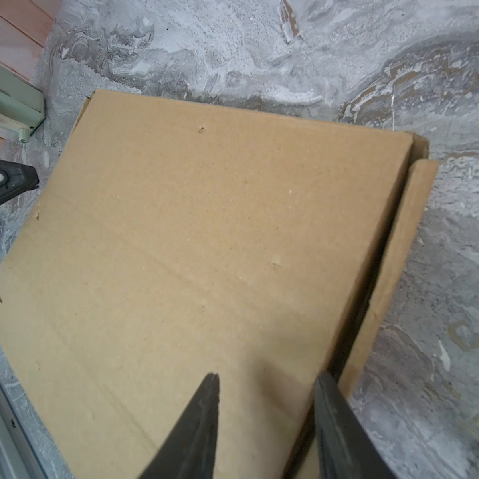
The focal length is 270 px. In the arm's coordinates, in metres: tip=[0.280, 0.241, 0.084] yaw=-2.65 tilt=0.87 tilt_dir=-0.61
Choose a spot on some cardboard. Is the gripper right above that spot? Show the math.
Cardboard: pixel (216, 228)
Spot straight below the gripper: (281, 378)
Gap right in the picture ≈ -0.036 m
Gap up in the picture ≈ 0.065 m
Picture right, in the arm's axes = (cos(yaw), sin(yaw)) = (cos(-2.65), sin(-2.65)) = (-0.882, -0.472)
Picture up, in the arm's axes = (-sin(yaw), cos(yaw)) = (0.472, -0.882)
Move = gap right · picture right + gap up · picture up = -0.036 · (-0.882, -0.472) + 0.065 · (0.472, -0.882) = (0.062, -0.040) m
Goal = tip + move = (0.280, 0.241) + (0.062, -0.040) = (0.342, 0.201) m
Length of the move = √(0.062² + (-0.040)²) = 0.074 m
Lined up (within 0.02 m)? 0.074 ≥ 0.02, so no
